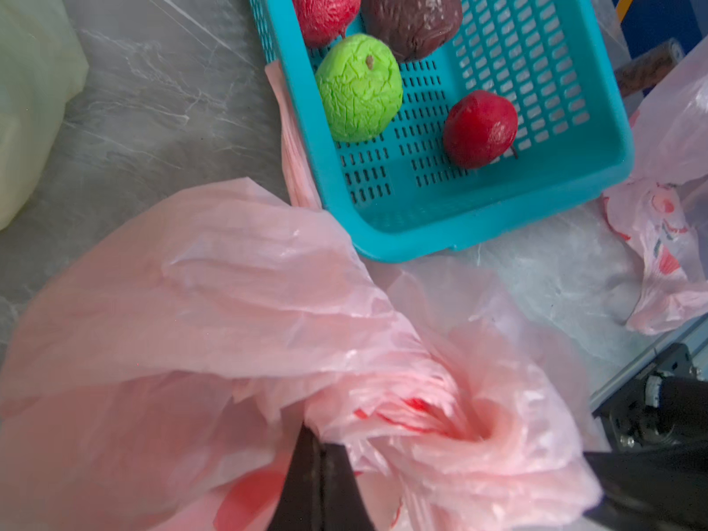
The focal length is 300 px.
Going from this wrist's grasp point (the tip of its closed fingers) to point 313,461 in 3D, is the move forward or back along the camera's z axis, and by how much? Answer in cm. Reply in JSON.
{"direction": "back", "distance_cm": 2.3}

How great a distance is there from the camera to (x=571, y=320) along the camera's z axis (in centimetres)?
36.6

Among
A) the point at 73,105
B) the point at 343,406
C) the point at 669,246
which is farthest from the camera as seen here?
the point at 669,246

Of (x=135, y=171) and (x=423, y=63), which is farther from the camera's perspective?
(x=423, y=63)

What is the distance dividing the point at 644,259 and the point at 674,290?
0.054 meters

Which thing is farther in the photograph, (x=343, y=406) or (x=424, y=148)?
(x=424, y=148)

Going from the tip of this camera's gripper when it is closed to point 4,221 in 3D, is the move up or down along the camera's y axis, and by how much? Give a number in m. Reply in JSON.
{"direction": "up", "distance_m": 0.070}

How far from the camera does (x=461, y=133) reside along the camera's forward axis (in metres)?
0.271

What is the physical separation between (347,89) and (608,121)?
8.02 inches

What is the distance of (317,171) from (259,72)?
0.469 feet

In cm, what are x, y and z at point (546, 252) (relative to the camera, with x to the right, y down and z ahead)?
(21.4, -1.5, 36.0)

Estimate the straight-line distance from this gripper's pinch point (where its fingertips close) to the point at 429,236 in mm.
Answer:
108

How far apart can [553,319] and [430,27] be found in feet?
0.985

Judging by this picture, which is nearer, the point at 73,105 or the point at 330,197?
the point at 330,197

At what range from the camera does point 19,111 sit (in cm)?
11.7

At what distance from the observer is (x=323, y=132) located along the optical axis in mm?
148

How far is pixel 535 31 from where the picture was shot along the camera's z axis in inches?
10.52

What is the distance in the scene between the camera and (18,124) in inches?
4.56

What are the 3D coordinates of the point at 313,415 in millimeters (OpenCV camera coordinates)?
(-12, 40, 84)

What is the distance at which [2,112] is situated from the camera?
0.110 m

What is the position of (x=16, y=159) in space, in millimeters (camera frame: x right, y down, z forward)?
(-155, -45, 119)

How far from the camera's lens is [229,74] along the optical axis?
216mm

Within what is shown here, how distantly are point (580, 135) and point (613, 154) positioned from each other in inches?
1.11

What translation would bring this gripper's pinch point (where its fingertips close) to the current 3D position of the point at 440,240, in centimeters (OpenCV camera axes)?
(5.7, -6.2, 7.4)

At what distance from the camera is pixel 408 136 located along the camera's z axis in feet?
0.934

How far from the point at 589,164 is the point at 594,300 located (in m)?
0.203

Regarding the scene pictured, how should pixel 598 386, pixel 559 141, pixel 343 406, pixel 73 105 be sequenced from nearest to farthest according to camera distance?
pixel 343 406 < pixel 73 105 < pixel 559 141 < pixel 598 386
